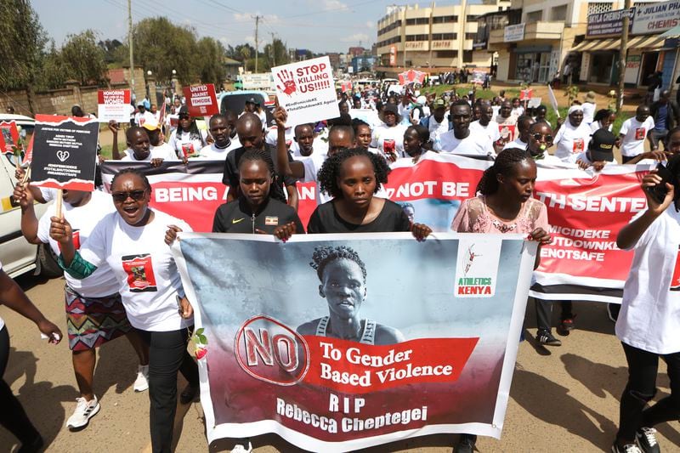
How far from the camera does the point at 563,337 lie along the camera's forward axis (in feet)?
13.9

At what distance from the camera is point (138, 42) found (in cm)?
4362

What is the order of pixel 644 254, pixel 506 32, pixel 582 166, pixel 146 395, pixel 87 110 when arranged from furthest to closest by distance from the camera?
pixel 506 32 > pixel 87 110 > pixel 582 166 > pixel 146 395 > pixel 644 254

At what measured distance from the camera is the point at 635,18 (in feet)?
97.6

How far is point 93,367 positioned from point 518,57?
5033cm

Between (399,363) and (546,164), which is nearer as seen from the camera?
(399,363)

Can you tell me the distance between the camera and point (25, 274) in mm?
5996

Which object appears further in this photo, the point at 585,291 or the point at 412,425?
the point at 585,291

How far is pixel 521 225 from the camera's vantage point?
8.90 ft

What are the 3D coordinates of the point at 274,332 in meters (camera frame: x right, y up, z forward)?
(-0.39, -0.63, 2.60)

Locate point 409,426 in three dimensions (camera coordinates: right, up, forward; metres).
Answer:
(0.43, -1.23, 2.71)

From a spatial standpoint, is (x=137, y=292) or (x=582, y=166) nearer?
(x=137, y=292)

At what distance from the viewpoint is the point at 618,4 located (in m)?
39.5

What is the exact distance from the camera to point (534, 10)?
148ft

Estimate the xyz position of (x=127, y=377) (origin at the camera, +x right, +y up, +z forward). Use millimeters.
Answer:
(-1821, -1299, 3791)

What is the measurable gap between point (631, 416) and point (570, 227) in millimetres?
1870

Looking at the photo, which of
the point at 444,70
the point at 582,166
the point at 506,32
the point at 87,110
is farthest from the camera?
the point at 444,70

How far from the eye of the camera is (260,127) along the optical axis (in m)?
4.09

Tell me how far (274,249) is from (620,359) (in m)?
3.34

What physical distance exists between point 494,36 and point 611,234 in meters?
49.2

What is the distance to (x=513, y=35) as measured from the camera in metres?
42.4

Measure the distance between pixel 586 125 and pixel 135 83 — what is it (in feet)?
106

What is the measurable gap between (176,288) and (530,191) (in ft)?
7.29
